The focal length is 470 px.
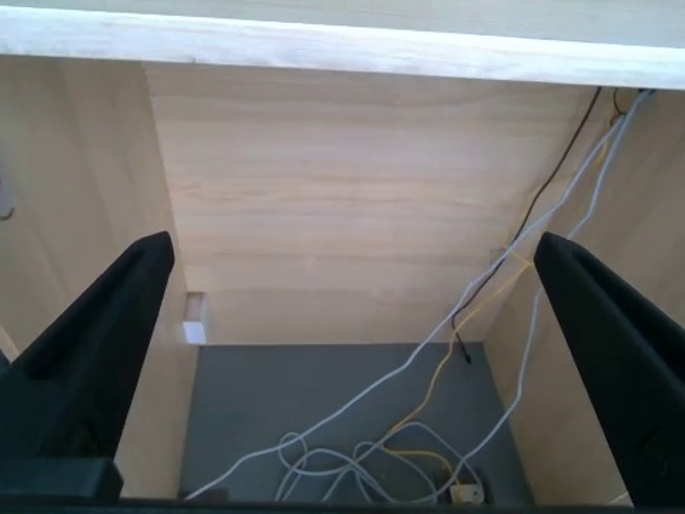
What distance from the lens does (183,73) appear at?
0.65 metres

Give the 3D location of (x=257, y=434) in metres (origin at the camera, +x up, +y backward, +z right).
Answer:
(-0.378, -0.988, -0.182)

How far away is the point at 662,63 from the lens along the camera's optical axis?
0.23 metres

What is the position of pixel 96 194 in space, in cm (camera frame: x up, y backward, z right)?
(6.6, -49.7, -26.4)

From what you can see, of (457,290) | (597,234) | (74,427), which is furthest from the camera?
(457,290)

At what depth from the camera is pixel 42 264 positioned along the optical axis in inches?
15.93

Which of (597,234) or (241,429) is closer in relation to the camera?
(597,234)

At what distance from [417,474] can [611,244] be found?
58.7 centimetres

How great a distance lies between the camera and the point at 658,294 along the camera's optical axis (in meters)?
0.70

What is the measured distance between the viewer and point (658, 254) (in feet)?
2.29

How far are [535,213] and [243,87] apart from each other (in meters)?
0.57

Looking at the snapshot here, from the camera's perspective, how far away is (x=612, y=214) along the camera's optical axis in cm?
77.7

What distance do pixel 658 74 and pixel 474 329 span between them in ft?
3.21

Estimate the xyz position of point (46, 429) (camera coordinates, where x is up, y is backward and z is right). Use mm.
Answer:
(-26, -70, -45)

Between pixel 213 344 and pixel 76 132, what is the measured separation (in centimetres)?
72.4

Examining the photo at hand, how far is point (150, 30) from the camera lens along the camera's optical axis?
19.7 cm

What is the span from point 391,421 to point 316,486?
0.699ft

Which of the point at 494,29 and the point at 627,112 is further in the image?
the point at 627,112

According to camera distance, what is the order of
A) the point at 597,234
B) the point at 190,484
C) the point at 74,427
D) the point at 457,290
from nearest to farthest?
1. the point at 74,427
2. the point at 597,234
3. the point at 190,484
4. the point at 457,290

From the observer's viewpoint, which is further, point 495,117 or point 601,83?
point 495,117

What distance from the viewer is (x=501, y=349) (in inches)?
43.74

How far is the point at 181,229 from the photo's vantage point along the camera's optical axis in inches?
33.17

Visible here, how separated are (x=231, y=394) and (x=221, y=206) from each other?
17.54 inches
